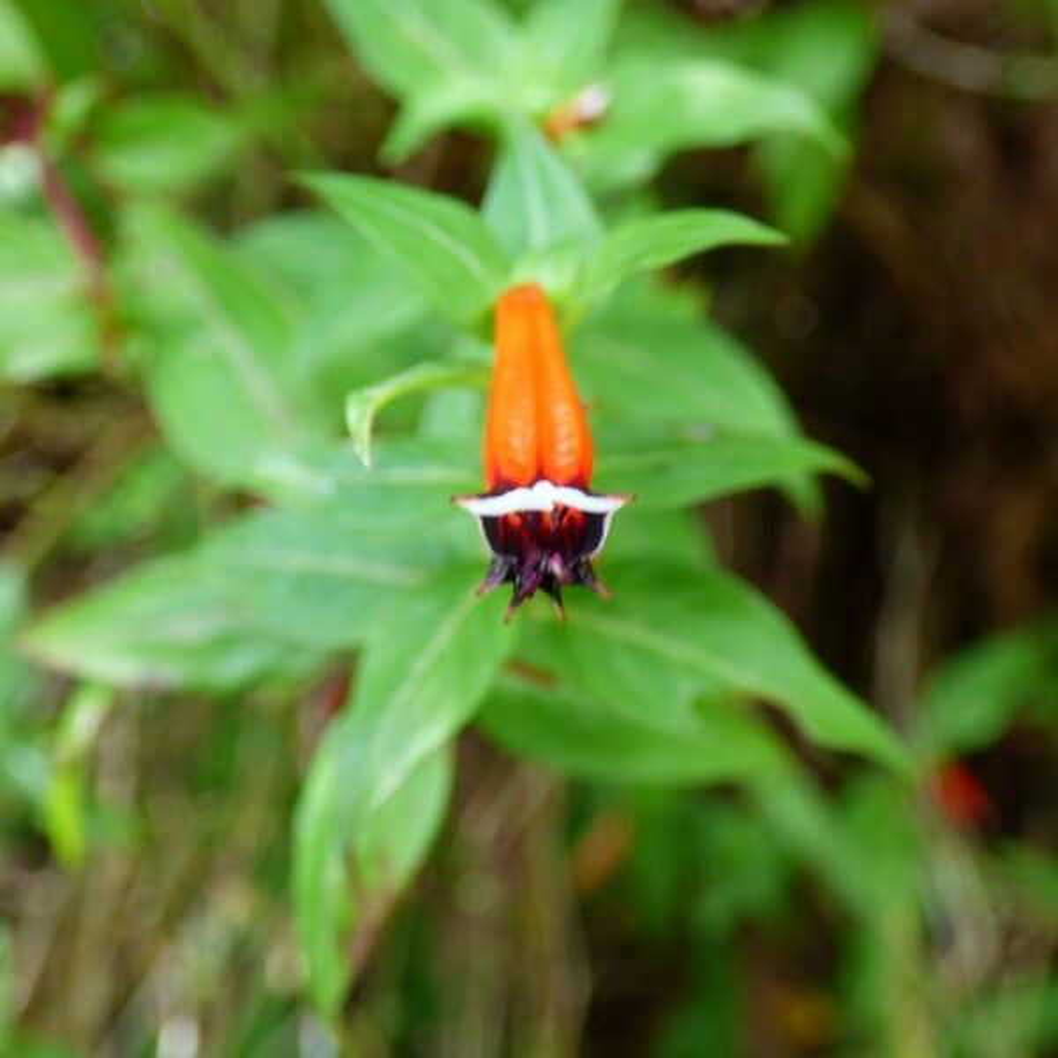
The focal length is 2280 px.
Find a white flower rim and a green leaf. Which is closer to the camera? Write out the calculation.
White flower rim: pixel (540, 501), depth ≈ 15.1 cm
Green leaf: pixel (245, 602), depth ≈ 19.9 cm
Comparison: 15.1 < 19.9
Closer to the camera: white flower rim
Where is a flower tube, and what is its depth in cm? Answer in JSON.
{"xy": [536, 461], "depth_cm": 15.4}
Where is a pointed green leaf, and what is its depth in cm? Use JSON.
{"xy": [387, 764], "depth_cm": 17.2}
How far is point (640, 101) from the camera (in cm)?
21.1
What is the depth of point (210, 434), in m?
0.229
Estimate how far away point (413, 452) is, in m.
0.179
